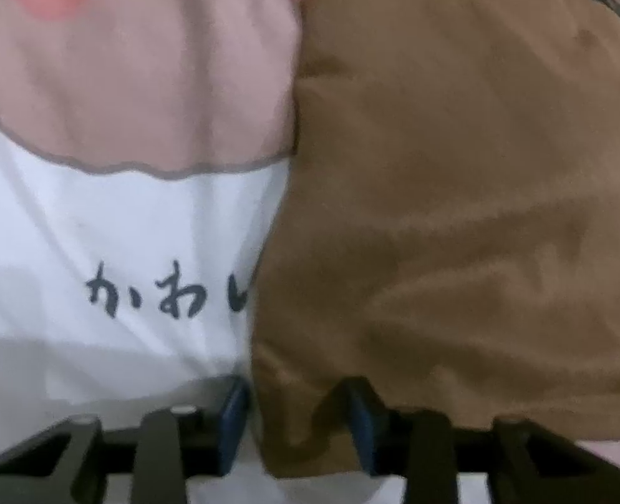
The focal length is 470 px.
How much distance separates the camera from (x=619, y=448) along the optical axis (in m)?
0.179

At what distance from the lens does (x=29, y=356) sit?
12.0 centimetres

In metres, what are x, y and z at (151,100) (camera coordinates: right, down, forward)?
(-0.050, -0.049, 0.136)

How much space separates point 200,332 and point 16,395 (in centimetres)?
6.4

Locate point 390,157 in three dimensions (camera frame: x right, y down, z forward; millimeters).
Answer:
(27, -32, 152)

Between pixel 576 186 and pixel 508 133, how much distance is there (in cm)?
3.9

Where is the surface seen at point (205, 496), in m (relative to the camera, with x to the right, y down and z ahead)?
(-0.034, 0.081, 0.135)

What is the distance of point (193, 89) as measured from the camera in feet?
0.458

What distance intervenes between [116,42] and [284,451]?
0.480ft

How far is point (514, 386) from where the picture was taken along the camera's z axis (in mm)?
157

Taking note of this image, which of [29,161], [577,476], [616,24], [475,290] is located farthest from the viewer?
[616,24]

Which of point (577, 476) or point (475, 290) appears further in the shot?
point (475, 290)

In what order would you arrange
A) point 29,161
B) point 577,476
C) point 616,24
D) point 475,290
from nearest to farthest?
point 577,476
point 29,161
point 475,290
point 616,24

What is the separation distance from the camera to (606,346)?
17.2 cm

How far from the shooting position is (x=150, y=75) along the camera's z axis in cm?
13.6

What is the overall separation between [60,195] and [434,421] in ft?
0.404

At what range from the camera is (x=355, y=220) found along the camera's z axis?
144 millimetres

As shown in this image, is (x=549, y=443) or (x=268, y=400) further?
(x=268, y=400)

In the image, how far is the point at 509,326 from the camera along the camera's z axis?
0.513 feet

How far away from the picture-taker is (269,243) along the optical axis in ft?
0.470

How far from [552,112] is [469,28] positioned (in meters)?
0.050

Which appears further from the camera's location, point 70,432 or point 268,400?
point 268,400

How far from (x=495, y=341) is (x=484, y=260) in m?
0.029
